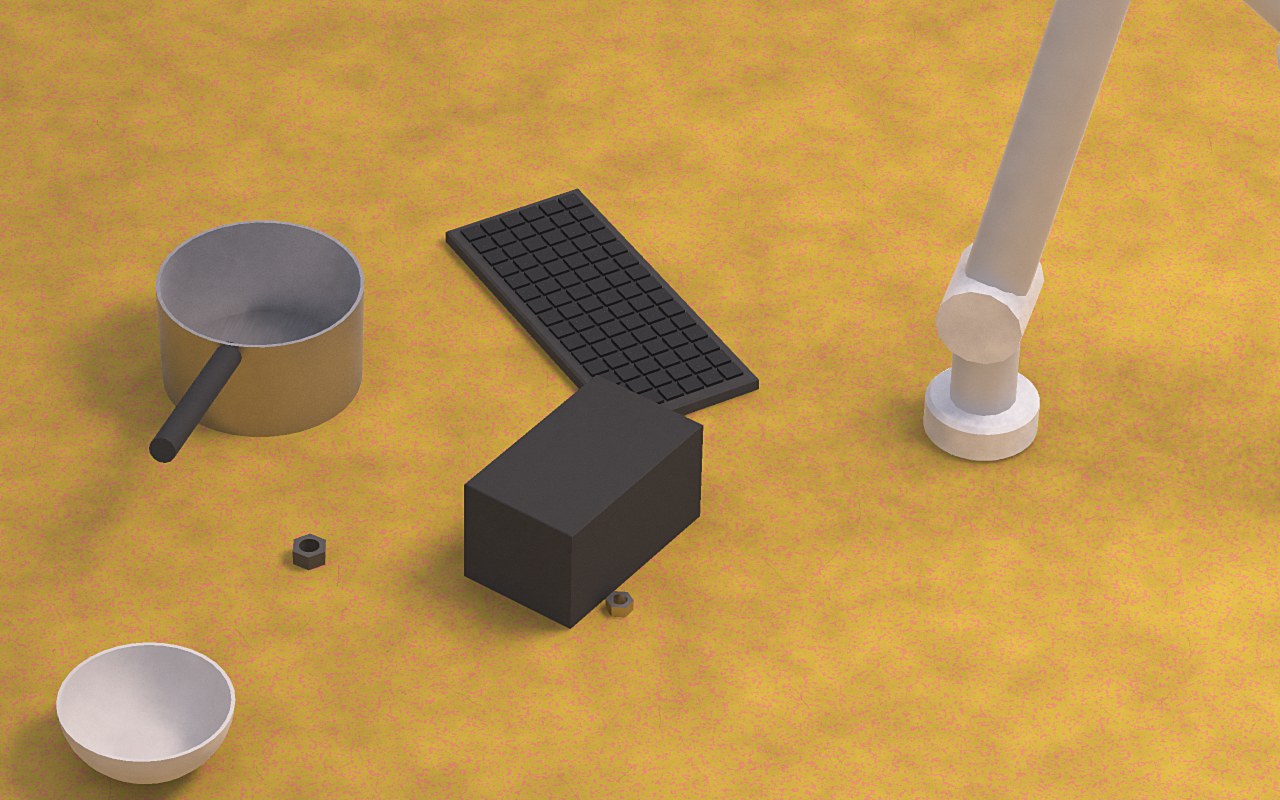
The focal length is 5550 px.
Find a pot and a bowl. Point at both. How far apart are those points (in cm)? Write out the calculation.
Pot: at (257, 331), depth ~ 462.7 cm
Bowl: at (146, 711), depth ~ 425.1 cm
Difference across the image ~ 30.1 cm
Depth difference = 462.7 - 425.1 = 37.6 cm
Distance = sqrt(difference across the image**2 + depth difference**2) = sqrt(30.1**2 + 37.6**2) = 48.2 cm
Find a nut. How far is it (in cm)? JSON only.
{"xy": [309, 551], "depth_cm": 441.3}
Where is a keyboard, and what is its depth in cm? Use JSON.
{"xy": [599, 304], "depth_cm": 464.4}
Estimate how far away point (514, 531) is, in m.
4.326
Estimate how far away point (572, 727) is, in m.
4.258
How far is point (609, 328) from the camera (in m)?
4.619
